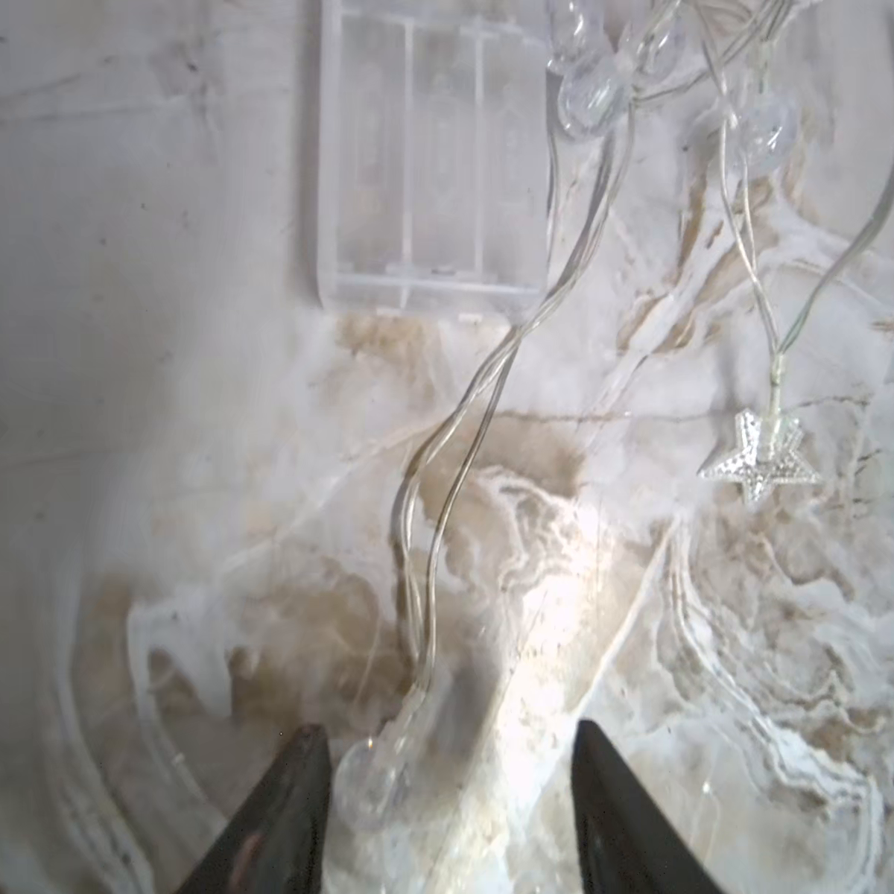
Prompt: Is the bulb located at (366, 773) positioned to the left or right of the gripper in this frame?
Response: From what I can see, left.

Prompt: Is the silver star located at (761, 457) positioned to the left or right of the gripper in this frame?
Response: From what I can see, right.

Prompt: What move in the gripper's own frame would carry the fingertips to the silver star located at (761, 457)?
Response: The gripper should go 3.4 inches right, 1.1 inches up and 2.5 inches forward.

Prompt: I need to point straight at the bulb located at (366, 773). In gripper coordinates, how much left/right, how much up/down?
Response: The sideways and vertical offset from the gripper's axis to the bulb located at (366, 773) is 0.8 inches left and 0.9 inches down.

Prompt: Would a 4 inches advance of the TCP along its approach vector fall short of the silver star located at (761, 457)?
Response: no

